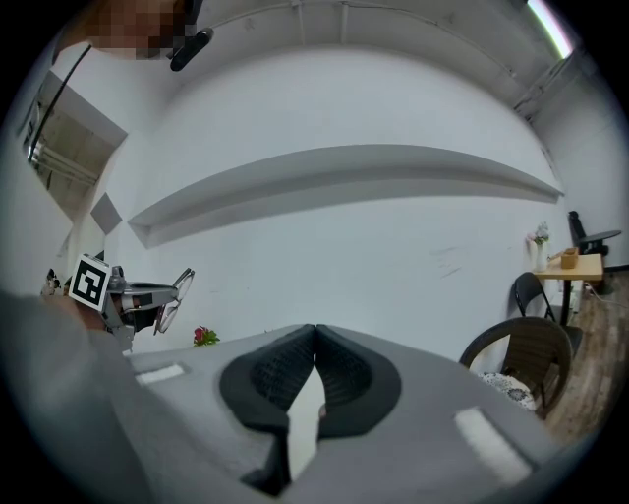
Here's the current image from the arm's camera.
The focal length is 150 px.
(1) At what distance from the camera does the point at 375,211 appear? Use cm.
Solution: approximately 59.6 centimetres
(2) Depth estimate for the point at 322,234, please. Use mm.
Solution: approximately 594 millimetres
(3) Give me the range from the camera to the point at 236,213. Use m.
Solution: approximately 0.626 metres
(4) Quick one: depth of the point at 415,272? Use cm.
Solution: approximately 55.6 centimetres
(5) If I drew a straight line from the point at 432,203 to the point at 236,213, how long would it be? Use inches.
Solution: approximately 36.7 inches
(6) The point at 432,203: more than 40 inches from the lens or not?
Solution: no
